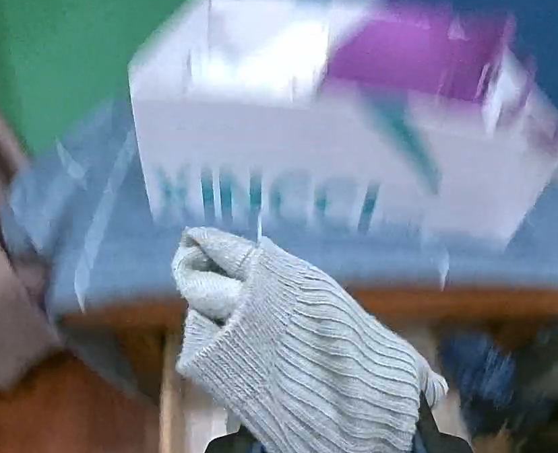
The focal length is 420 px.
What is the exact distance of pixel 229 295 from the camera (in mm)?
107

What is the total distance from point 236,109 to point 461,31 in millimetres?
283

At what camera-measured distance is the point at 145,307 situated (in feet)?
0.937

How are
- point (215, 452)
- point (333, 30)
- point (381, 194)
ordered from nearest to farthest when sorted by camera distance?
point (215, 452)
point (381, 194)
point (333, 30)

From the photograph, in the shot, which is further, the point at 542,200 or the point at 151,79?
the point at 542,200

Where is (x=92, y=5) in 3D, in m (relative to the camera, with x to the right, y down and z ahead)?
(-0.280, -0.330, 0.502)

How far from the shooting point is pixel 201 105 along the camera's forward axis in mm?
256

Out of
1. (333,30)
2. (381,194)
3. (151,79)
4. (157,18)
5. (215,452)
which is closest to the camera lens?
(215,452)

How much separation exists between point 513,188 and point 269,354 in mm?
275

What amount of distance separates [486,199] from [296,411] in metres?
0.271

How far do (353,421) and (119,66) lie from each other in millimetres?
621

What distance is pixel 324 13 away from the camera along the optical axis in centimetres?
40.9

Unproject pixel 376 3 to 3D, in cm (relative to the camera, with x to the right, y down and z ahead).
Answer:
(12.3, -32.3, 51.6)

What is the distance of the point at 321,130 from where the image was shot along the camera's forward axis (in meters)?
0.268

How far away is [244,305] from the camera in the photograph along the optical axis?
10.1cm

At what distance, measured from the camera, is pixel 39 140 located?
627mm

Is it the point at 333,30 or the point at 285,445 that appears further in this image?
the point at 333,30

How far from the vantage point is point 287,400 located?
0.311 ft

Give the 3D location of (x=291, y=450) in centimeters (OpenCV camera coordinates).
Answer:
(0.2, 5.4, 9.0)

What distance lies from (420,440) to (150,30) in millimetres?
609

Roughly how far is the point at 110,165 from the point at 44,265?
31.2 centimetres

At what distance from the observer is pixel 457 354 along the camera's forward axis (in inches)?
13.82

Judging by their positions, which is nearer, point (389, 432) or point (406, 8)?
point (389, 432)
